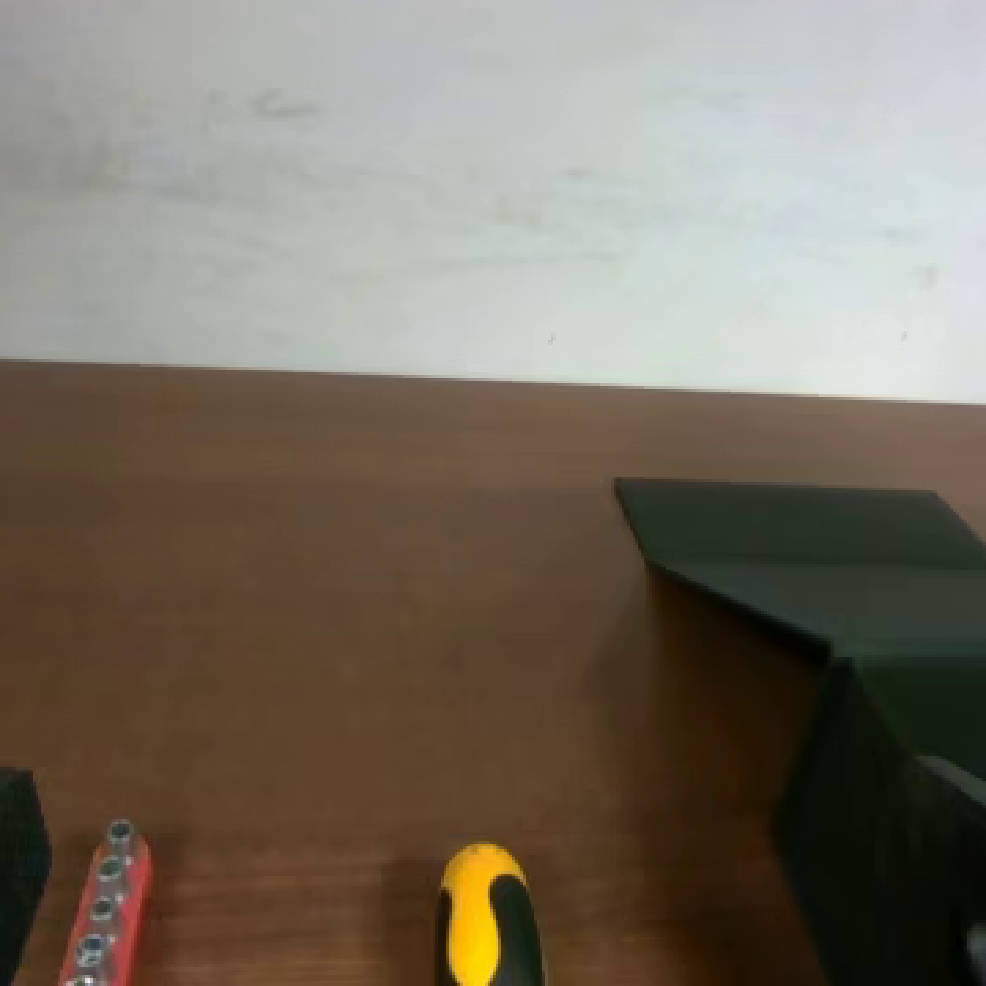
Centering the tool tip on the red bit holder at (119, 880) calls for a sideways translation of 101 millimetres left.
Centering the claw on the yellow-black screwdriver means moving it 5 millimetres right and 136 millimetres down.
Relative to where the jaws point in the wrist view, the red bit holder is 139 millimetres down.
